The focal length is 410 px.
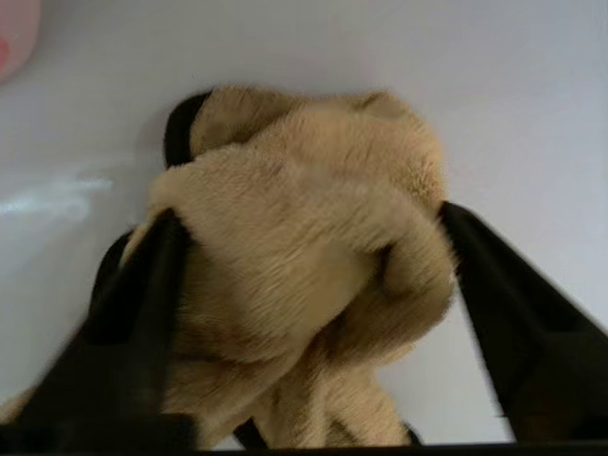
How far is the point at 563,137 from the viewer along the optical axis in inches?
8.29

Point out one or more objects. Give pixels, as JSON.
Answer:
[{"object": "towel", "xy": [293, 240]}]

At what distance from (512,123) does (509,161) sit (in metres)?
0.018

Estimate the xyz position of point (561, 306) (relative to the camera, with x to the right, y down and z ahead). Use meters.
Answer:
(0.052, 0.016, 0.084)

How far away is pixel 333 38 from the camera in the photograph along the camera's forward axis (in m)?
0.168

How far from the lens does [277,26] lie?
16.0 centimetres

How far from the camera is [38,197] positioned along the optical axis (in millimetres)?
134

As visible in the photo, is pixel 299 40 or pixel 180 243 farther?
pixel 299 40

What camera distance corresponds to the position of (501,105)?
19.8 centimetres

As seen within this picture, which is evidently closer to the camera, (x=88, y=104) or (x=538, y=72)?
(x=88, y=104)

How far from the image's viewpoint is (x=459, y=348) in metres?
0.199

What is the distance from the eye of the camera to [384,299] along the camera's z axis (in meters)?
0.112

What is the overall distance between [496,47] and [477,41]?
0.43 inches

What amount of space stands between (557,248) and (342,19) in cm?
15.6

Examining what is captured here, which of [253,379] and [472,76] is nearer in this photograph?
[253,379]

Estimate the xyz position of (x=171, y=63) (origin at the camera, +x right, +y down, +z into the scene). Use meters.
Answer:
(-0.048, -0.060, 0.146)

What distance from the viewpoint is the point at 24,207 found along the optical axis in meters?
0.133

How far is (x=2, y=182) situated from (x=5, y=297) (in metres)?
0.039
